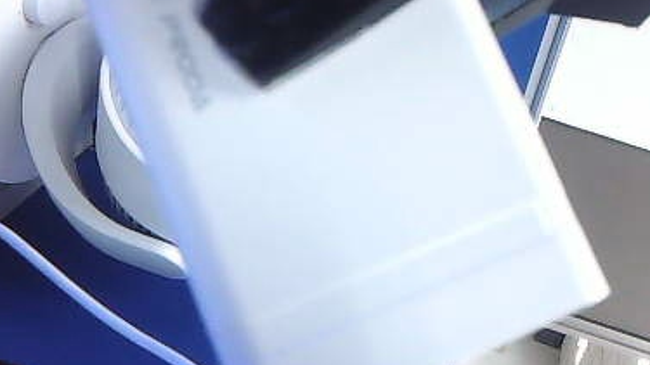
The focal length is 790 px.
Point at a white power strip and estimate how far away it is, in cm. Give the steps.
Position in the image: (368, 211)
Endpoints: (154, 176), (488, 25)
Apparent size = sqrt((488 - 154)^2 + (176 - 25)^2) = 367 px
Real size: about 4.4 cm
Distance = focal length * real size / apparent size = 790 * 4.4 / 367 = 9.5 cm
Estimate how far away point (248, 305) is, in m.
0.086
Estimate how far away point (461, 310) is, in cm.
9.0
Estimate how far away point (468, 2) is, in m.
0.099
